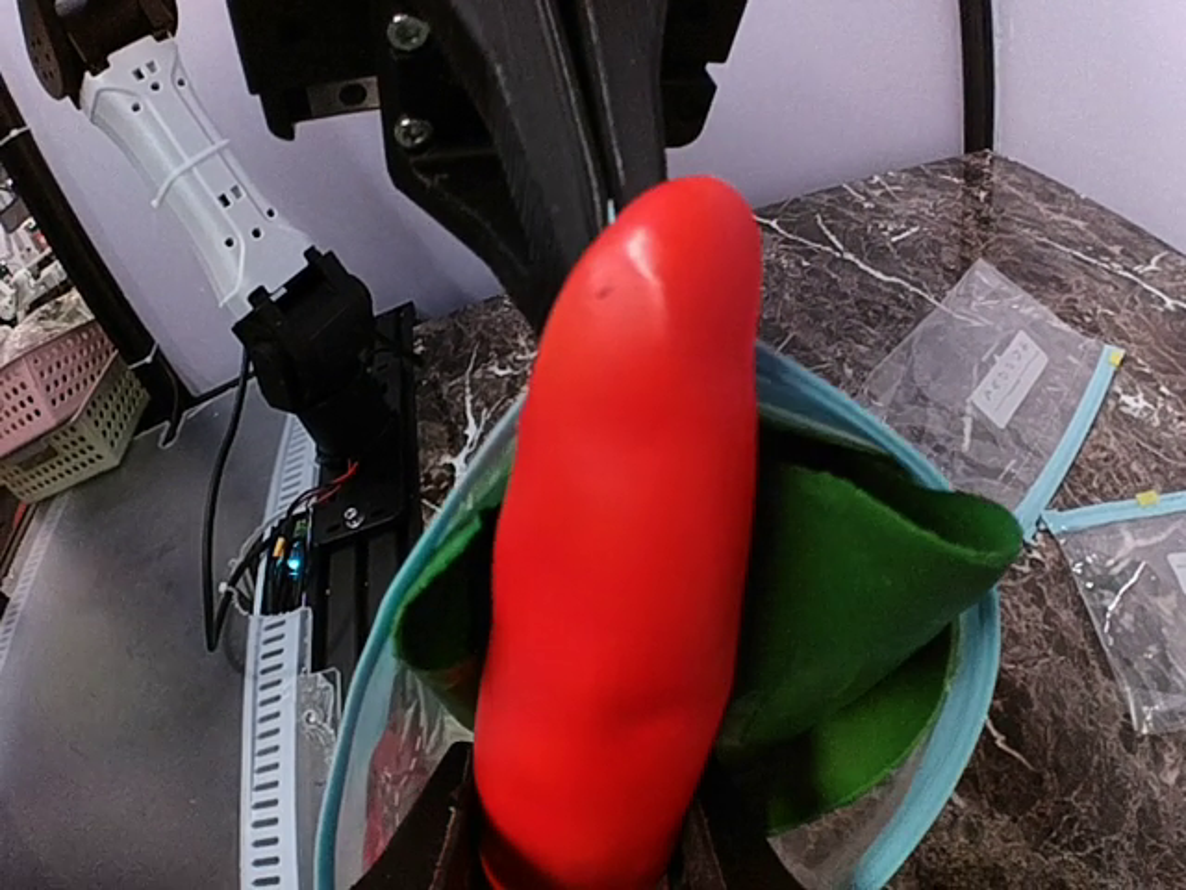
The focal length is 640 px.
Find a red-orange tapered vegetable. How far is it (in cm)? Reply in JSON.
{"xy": [623, 527], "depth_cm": 5.2}
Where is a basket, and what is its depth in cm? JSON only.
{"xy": [88, 445], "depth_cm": 54.4}
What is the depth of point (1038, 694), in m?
0.215
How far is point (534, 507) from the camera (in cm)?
5.6
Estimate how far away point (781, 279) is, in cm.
49.2
